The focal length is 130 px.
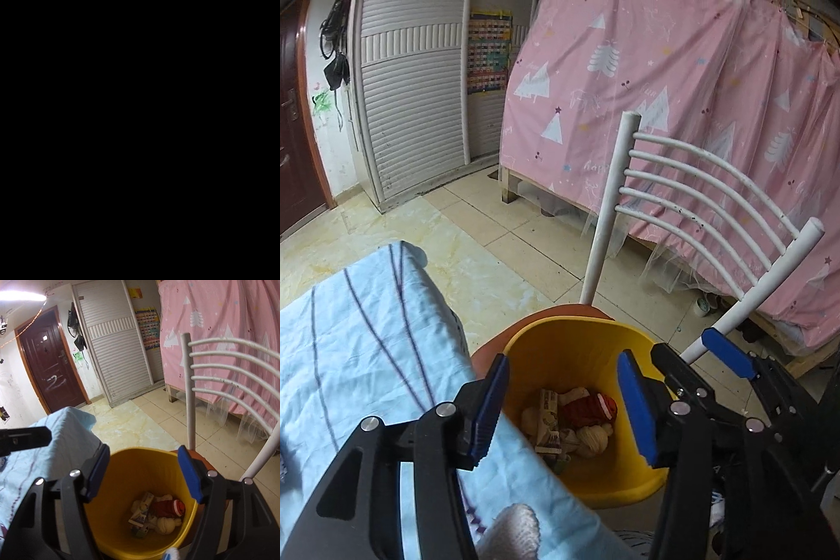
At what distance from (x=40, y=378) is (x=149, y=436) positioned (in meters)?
2.159

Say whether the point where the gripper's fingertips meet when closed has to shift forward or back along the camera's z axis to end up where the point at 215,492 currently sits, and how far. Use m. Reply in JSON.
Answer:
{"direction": "back", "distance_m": 0.074}

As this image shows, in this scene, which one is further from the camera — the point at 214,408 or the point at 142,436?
the point at 142,436

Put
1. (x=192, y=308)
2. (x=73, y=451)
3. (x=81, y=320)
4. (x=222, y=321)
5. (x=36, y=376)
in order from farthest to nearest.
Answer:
(x=36, y=376) → (x=81, y=320) → (x=192, y=308) → (x=222, y=321) → (x=73, y=451)

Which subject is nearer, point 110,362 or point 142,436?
point 142,436

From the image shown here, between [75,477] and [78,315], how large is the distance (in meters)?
1.926

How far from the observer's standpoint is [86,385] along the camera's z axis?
2243 millimetres

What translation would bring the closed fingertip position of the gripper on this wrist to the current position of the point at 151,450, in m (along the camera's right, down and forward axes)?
(0.020, 0.033, 0.145)

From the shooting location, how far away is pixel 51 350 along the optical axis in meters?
1.694

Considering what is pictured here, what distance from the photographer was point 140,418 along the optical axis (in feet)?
5.132

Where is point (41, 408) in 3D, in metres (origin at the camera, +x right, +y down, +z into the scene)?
(-1.875, -0.204, 1.998)

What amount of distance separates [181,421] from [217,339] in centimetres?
113.1

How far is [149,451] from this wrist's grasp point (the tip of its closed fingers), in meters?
0.154

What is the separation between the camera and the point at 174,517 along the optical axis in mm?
291

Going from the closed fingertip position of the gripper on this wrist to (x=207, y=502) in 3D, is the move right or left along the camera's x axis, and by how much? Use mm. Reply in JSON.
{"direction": "right", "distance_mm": 31}

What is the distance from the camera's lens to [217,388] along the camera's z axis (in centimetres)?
91.7

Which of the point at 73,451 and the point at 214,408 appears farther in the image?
the point at 214,408

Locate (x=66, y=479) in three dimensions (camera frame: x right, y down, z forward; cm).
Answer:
(-4.6, 3.7, 6.8)

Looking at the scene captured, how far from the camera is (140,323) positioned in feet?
5.217

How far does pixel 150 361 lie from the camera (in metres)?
1.936

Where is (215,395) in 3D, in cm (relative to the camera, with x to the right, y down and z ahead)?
(61.3, -19.5, 94.6)

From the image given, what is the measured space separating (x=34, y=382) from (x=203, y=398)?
8.469 feet

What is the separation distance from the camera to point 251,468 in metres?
0.224

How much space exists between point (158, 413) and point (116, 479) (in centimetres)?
128.0

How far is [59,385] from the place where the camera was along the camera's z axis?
6.697ft

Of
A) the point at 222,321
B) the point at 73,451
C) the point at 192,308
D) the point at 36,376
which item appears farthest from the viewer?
the point at 36,376

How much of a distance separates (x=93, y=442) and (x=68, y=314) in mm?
2423
